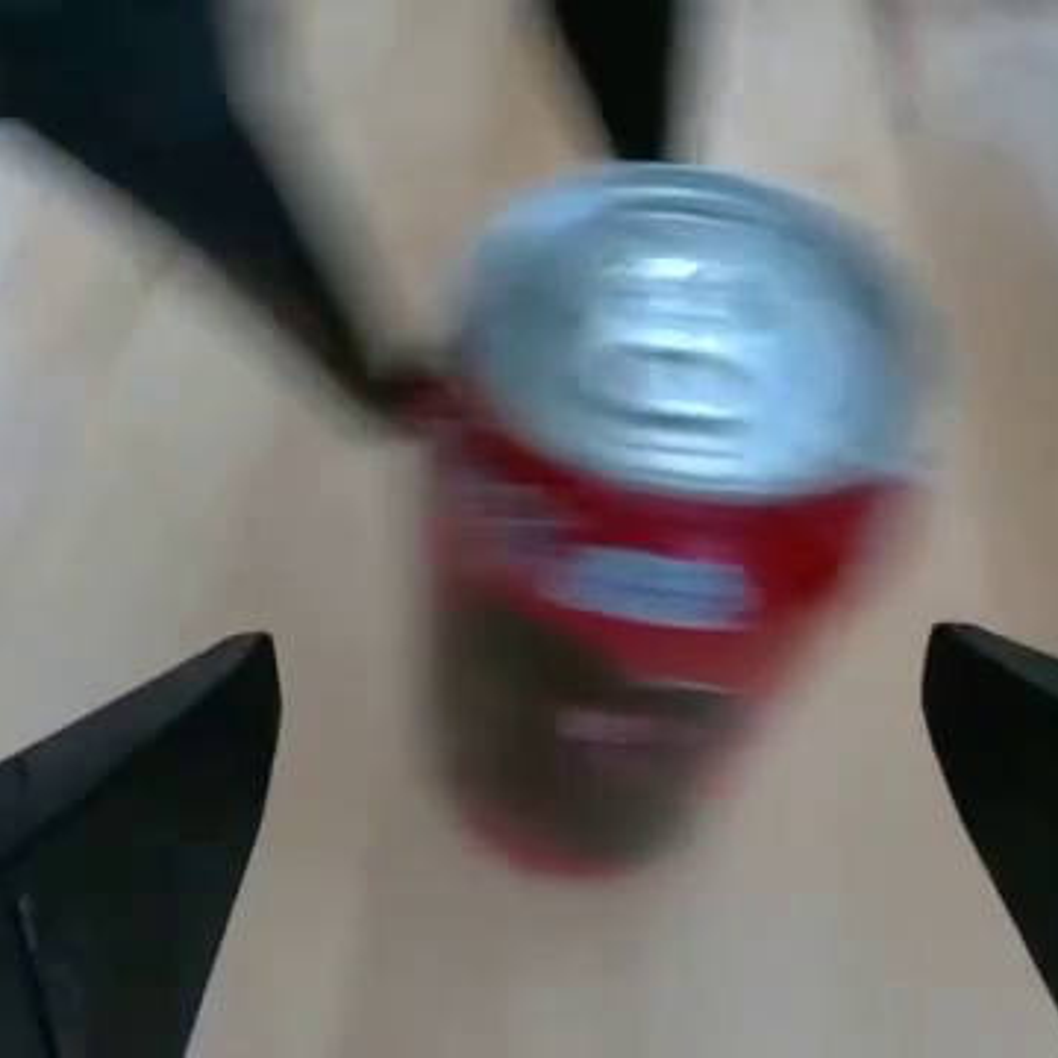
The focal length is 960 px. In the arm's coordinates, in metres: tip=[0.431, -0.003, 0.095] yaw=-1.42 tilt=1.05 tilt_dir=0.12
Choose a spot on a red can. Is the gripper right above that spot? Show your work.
Red can: pixel (674, 415)
Where the gripper would land: (537, 942)
Error right in the image ≈ 0.009 m
Error up in the image ≈ 0.030 m
Image right, in the arm's axes = (cos(yaw), sin(yaw)) = (cos(-1.42), sin(-1.42)) = (0.150, -0.989)
Image up, in the arm's axes = (-sin(yaw), cos(yaw)) = (0.989, 0.150)
Move = error right × image right + error up × image up = 0.009 × (0.150, -0.989) + 0.030 × (0.989, 0.150) = (0.031, -0.004) m
Target = tip + move = (0.431, -0.003) + (0.031, -0.004) = (0.462, -0.007) m
Length of the move = √(0.031² + (-0.004)²) = 0.031 m
Lined up (within 0.02 m)? 0.031 ≥ 0.02, so no
